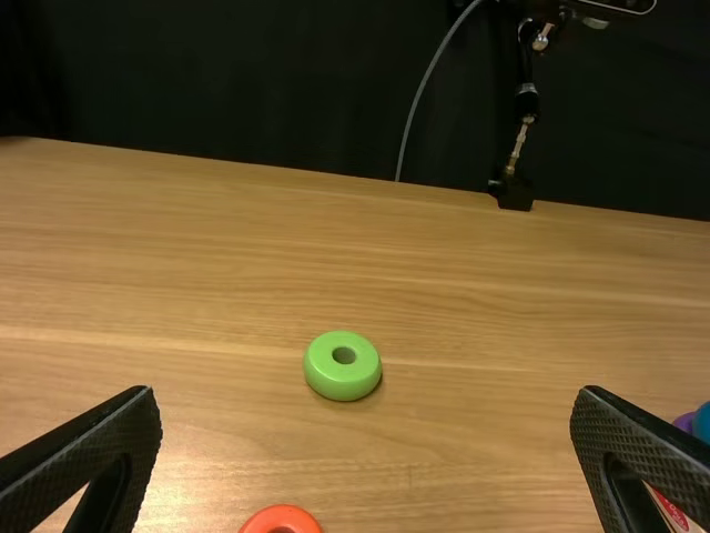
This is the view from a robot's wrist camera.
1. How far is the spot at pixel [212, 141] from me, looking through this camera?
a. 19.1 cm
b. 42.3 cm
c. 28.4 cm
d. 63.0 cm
d
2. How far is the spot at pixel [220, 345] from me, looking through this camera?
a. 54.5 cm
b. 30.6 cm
b
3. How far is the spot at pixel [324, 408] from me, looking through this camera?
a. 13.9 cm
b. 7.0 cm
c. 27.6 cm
c
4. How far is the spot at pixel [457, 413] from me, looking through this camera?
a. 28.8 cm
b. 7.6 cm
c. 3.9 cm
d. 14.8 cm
a
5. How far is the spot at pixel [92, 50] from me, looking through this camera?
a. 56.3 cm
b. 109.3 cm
a
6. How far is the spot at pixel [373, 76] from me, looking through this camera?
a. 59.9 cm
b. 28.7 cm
a
